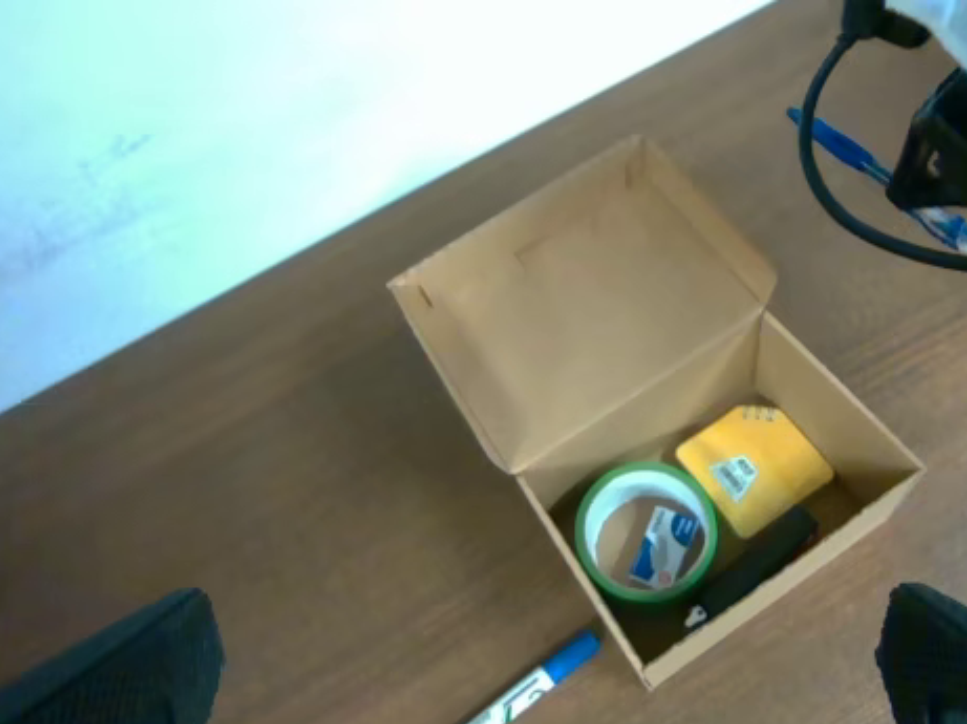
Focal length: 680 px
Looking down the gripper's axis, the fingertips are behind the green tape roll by 0.314 m.
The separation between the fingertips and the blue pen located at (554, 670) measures 0.372 m.
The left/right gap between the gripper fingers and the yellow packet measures 0.135 m to the right.
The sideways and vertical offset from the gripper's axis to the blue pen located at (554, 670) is 0.003 m to the left and 0.286 m down.
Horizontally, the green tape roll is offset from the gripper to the right.
